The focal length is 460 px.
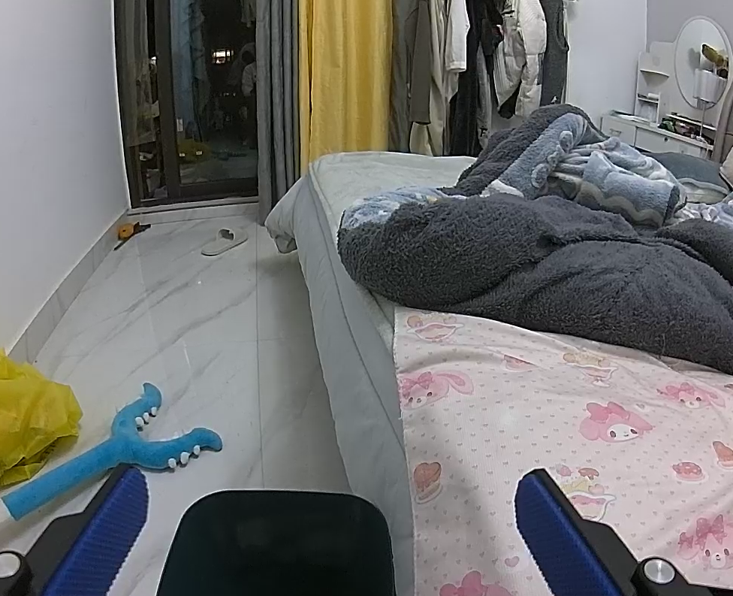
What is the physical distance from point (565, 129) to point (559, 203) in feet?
0.576

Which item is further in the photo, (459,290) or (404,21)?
(404,21)

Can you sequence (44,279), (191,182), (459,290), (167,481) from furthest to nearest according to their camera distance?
1. (191,182)
2. (44,279)
3. (167,481)
4. (459,290)

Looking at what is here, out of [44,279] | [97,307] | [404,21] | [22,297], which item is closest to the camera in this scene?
[22,297]

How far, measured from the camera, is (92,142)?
166.4 cm

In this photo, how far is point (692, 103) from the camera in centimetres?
194.8

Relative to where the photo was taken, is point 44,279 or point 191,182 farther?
point 191,182

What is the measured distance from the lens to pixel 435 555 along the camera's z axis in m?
0.288

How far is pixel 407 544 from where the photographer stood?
1.135ft

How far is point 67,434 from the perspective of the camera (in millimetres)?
786

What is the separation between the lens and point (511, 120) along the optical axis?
7.297 feet

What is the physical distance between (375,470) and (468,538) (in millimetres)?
191

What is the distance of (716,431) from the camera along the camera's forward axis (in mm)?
318

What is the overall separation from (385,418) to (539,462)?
0.589 ft

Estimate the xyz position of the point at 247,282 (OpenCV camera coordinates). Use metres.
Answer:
(-0.410, -0.055, 1.564)

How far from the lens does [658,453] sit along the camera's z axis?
294mm

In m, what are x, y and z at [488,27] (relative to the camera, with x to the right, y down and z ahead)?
(0.552, -1.194, 1.736)

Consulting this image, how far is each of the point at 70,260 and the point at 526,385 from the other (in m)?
1.651

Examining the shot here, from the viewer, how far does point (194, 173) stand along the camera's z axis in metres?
2.369

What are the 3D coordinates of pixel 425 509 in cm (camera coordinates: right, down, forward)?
(4.7, 15.7, 32.1)

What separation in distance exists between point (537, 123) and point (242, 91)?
195.3 cm

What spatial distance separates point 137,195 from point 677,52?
3.197m

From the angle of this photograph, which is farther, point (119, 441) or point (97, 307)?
point (97, 307)
